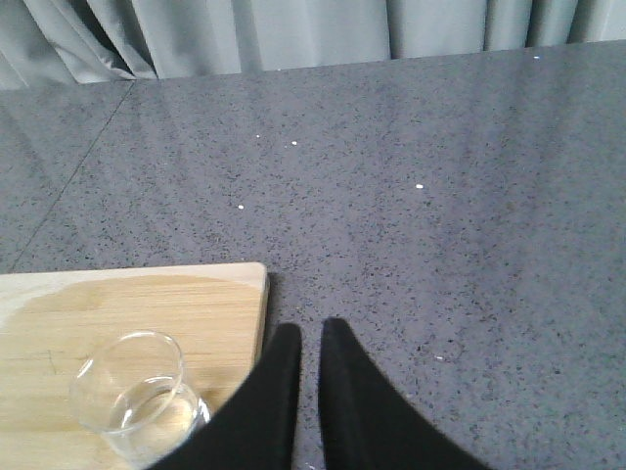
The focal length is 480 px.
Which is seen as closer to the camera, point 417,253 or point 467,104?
point 417,253

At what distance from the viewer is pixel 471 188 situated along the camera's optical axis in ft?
1.301

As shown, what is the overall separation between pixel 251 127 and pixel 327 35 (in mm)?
160

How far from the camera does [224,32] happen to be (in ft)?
1.935

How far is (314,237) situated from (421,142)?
0.508 feet

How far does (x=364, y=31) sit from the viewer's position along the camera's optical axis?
56.7 cm

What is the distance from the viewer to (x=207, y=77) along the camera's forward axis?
1.976 ft

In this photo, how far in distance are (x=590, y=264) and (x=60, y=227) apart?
41.6 cm

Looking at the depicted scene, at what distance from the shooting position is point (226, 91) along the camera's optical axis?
571 mm

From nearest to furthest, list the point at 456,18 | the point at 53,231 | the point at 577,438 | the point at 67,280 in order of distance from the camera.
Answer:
the point at 577,438 → the point at 67,280 → the point at 53,231 → the point at 456,18

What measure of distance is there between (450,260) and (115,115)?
1.369ft

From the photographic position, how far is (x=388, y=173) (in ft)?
1.387

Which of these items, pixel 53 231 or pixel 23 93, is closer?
pixel 53 231

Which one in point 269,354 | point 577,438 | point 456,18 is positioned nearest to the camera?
point 269,354

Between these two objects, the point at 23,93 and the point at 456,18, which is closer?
the point at 456,18

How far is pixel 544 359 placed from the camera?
0.280 m

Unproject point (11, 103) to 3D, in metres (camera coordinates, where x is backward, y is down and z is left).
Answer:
(-0.605, -0.152, 0.382)

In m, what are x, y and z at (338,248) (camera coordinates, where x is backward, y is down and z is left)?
(-0.362, 0.018, -0.017)

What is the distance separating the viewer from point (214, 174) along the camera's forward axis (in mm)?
450

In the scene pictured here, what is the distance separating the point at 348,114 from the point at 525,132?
0.567 feet

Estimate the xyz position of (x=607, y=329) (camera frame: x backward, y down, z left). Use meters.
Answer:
(-0.290, 0.063, -0.175)

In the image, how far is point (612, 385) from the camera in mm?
265

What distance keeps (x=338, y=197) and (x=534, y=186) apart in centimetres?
15.8
